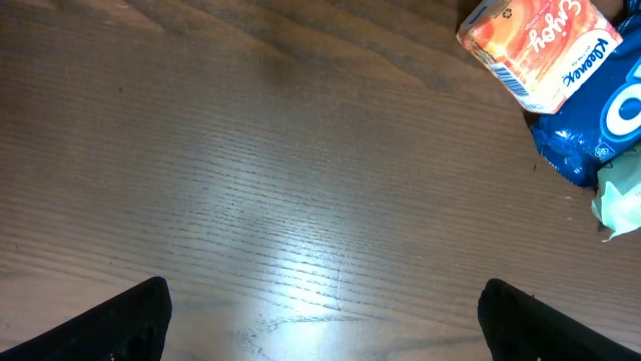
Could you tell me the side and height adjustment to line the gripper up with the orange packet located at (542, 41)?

right by 12.2cm; up by 6.3cm

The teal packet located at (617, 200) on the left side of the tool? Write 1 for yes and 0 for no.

0

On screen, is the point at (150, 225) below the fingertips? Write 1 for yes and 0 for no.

0

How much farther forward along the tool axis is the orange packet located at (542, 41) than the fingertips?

12.2cm

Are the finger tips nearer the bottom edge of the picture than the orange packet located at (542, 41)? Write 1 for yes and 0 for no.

1

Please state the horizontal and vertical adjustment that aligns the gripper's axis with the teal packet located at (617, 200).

right by 18.4cm; down by 2.6cm

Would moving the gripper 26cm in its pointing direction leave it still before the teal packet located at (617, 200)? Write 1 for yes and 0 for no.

0

